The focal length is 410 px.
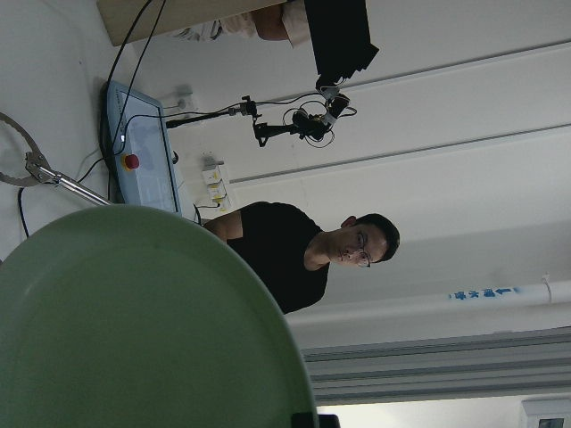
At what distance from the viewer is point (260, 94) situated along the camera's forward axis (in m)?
2.203

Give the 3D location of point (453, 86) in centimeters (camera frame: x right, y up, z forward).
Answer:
(82.1, 63.5, 203.1)

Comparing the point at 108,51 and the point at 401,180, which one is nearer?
the point at 108,51

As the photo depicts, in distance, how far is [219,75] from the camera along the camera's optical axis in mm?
2167

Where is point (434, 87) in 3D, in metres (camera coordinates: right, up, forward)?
(0.734, 0.634, 2.043)

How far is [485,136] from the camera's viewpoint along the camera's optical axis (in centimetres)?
213.2

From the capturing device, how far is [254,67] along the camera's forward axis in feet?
6.997

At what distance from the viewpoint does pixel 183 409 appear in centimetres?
19.7

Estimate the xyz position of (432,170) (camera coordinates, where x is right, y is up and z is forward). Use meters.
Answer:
(0.790, 0.247, 2.243)

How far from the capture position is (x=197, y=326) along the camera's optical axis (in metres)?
0.201

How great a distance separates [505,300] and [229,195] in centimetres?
163.1

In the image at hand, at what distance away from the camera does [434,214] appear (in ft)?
7.722

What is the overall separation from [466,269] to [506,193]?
1.695ft

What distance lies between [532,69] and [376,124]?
2.488 ft

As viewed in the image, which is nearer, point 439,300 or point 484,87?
point 484,87

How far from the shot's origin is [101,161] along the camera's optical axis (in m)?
0.794

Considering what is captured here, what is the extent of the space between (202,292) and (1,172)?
1.696 ft

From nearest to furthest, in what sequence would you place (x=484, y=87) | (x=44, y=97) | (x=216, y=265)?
(x=216, y=265)
(x=44, y=97)
(x=484, y=87)

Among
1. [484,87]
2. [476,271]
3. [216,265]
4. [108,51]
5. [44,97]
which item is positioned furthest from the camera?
[476,271]

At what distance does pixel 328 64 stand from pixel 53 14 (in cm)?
52.3

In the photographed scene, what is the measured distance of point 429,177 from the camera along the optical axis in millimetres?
2263

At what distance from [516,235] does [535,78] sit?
0.866 m
